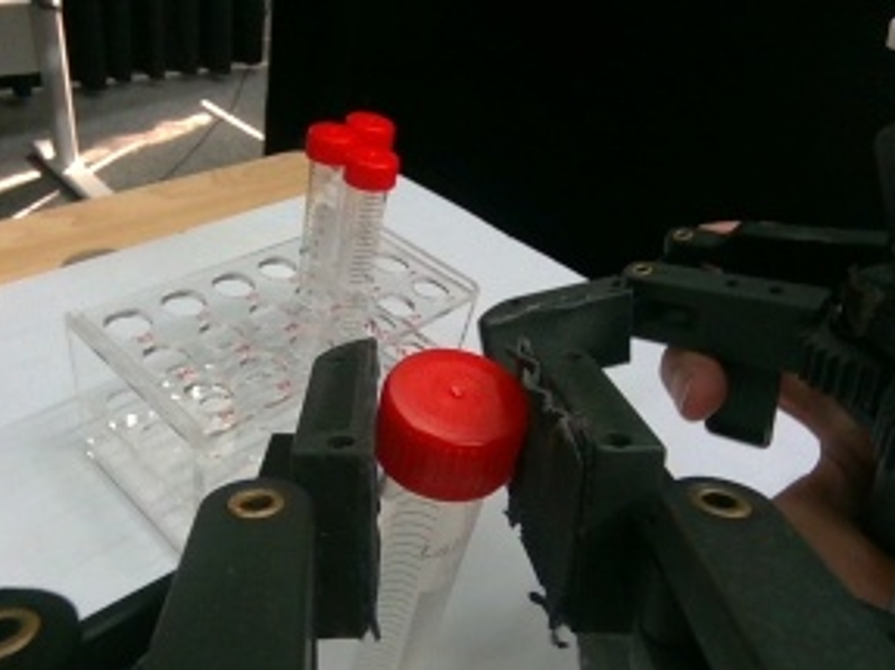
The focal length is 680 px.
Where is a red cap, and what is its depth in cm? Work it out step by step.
Location: (453, 406)
Endpoints: (378, 412), (523, 436)
Apparent size = √((523 − 378)² + (436 − 412)²) = 147 px
Physical size ≈ 1.8 cm
Depth = focal length × physical size / apparent size = 680 × 1.8 / 147 = 8.3 cm
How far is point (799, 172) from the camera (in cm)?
78.5
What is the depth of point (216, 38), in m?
2.304
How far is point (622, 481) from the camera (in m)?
0.067
